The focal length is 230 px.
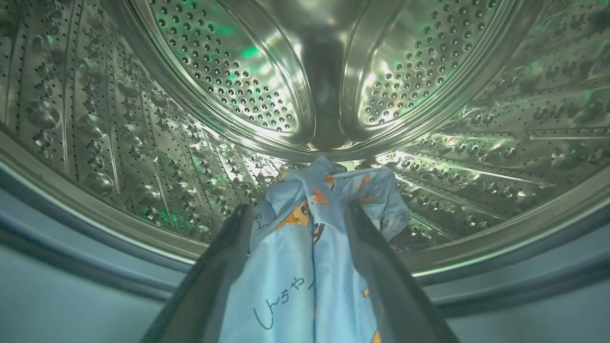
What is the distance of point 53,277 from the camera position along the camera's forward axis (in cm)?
12.4

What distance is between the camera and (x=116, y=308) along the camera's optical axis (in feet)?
0.467

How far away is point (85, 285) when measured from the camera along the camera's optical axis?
0.448ft

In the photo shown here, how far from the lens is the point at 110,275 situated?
0.495 feet

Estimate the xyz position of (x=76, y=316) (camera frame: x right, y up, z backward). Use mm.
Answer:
(-128, -83, -125)

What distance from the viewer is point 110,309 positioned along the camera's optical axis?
140 mm

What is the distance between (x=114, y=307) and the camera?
0.467 ft

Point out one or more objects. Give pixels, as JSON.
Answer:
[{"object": "drum", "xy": [229, 71]}, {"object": "clothes", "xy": [286, 285]}]

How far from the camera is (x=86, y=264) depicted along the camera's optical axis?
143mm

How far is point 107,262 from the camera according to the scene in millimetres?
152
